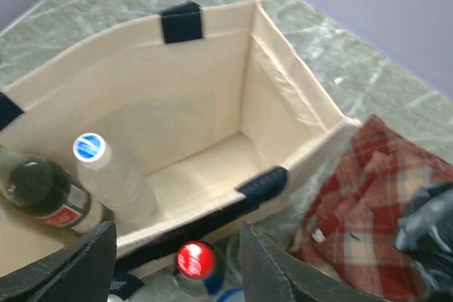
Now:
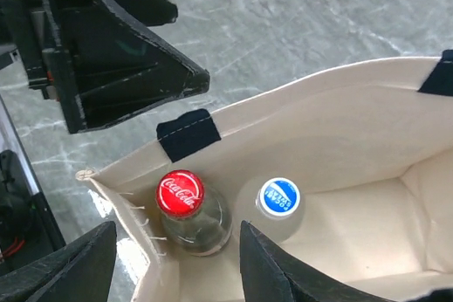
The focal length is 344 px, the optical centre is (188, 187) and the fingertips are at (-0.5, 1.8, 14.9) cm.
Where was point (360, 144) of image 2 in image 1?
[168, 102]
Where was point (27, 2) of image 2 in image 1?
out of view
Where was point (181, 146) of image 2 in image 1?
out of view
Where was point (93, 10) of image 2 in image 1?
out of view
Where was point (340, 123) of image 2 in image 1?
[138, 86]
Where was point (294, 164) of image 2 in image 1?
[136, 136]
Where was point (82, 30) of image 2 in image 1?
out of view
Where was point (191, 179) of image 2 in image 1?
out of view
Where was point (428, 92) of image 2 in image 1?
[171, 42]
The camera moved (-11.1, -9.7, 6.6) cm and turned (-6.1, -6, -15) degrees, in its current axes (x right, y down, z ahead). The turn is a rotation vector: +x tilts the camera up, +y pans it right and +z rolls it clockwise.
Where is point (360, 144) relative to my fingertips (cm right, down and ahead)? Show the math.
In image 1: (168, 102)
Lens distortion: small
With the camera's turn undone = (168, 102) rotated by (6.1, 6, 15) degrees = (232, 64)
Disparity in x = 232 - 360 = -128 px
Pixels from centre = 232 - 188 = 44 px
Depth = (focal length * move right - pixels from centre * move ahead) / disparity = (344 * (-11.1) - 44 * 6.6) / (-128) = (-3818.4 - 290.4) / (-128) = -4108.8 / (-128) = 32.1 cm
Right of the camera: about 16.3 cm
Down from the camera: about -4.0 cm
From the fingertips = (right, down, depth) - fingertips = (16.3, -4.0, 32.1) - (-0.5, 1.8, 14.9) = (16.8, -5.8, 17.2) cm
Would closing now pinch that exact spot? no
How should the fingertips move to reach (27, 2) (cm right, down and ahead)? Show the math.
In image 1: out of view, so can't triangulate
Estimated depth: about 16.1 cm
Right of the camera: about -7.6 cm
Down from the camera: about -8.8 cm
From the fingertips = (right, down, depth) - fingertips = (-7.6, -8.8, 16.1) - (-0.5, 1.8, 14.9) = (-7.1, -10.6, 1.2) cm
Would closing now pinch that exact spot? no
